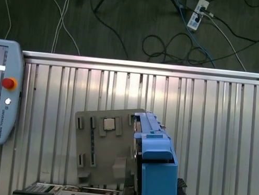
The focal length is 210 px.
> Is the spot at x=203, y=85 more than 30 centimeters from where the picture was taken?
yes
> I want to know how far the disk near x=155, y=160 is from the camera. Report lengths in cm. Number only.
11.6
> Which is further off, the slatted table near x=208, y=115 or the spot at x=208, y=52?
spot at x=208, y=52
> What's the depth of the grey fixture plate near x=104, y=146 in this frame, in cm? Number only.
61.4
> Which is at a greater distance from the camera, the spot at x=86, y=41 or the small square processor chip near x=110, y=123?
spot at x=86, y=41
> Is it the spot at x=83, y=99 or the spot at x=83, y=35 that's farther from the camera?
spot at x=83, y=35
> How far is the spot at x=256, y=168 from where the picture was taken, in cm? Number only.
60.8
